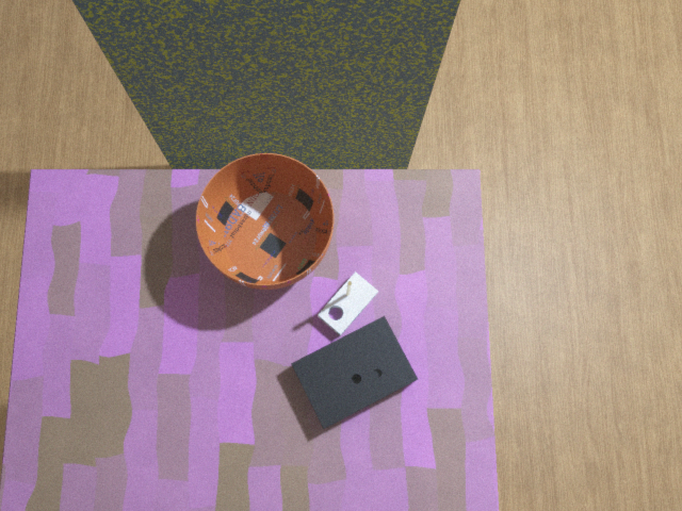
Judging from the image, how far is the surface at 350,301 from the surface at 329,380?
0.102 m
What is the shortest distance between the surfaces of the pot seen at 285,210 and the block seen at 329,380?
0.085 m
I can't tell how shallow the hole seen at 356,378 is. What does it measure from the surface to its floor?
0.011 m
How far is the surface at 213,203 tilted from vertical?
13°
